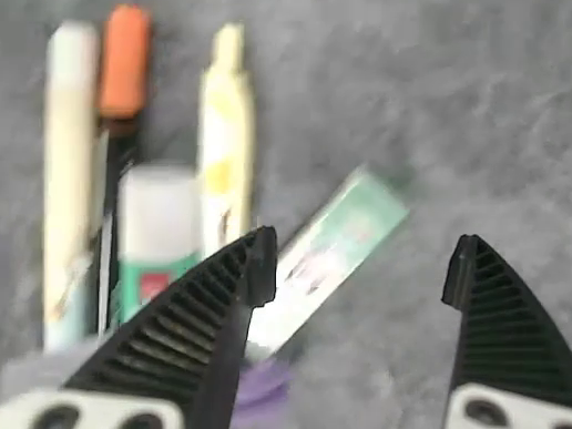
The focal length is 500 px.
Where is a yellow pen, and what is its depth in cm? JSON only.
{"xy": [226, 136], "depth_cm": 13.3}
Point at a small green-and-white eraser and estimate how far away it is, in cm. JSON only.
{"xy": [327, 245], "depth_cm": 13.4}
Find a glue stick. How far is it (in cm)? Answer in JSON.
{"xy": [160, 226], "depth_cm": 13.3}
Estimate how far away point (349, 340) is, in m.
0.155
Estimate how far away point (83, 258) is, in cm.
14.7
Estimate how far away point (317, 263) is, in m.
0.135
